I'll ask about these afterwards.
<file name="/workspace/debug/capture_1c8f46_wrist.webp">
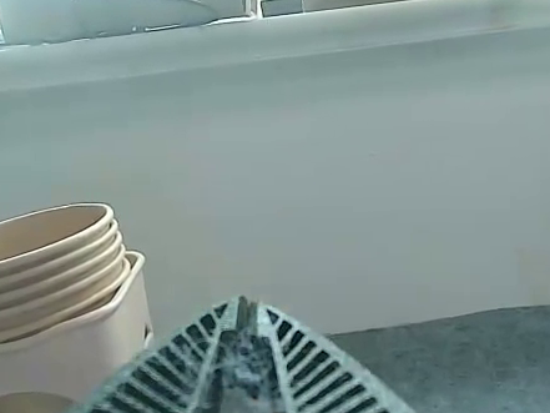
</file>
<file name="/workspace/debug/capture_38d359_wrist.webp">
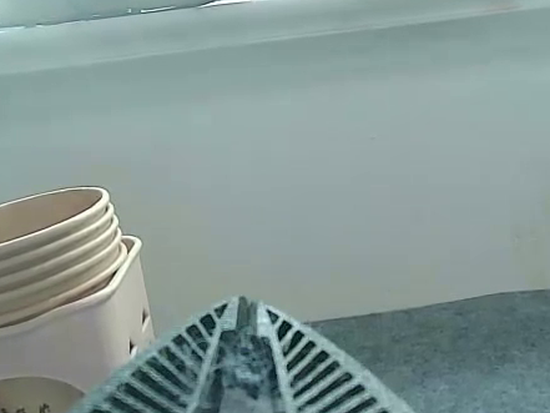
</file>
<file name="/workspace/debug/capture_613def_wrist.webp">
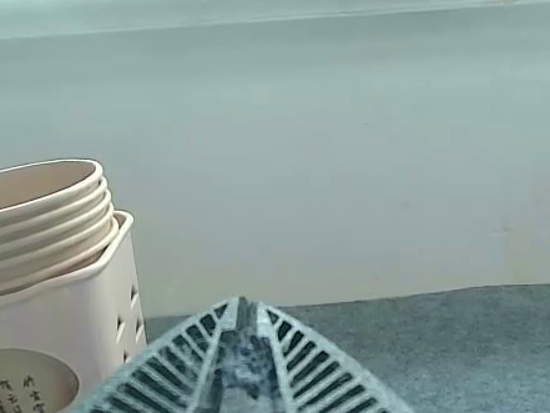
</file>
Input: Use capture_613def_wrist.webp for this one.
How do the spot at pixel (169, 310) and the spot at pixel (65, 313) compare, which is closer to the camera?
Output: the spot at pixel (65, 313)
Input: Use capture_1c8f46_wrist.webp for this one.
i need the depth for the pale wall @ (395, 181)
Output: approximately 18.3 inches
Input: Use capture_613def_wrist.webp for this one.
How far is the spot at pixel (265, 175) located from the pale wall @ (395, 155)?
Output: approximately 4.2 inches
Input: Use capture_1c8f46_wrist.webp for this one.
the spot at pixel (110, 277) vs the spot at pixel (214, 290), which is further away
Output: the spot at pixel (214, 290)
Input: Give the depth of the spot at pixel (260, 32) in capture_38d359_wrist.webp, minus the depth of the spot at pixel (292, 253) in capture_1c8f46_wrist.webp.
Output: -2.8 inches
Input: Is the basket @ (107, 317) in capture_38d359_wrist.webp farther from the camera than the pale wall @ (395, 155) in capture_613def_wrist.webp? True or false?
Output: false
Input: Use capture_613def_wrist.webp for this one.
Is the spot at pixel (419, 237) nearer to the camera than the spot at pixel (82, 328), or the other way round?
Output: the spot at pixel (82, 328)
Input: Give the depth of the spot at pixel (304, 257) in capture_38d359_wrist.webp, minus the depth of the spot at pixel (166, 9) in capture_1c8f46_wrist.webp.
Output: 3.0 inches
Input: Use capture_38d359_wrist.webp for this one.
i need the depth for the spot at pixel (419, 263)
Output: approximately 19.1 inches
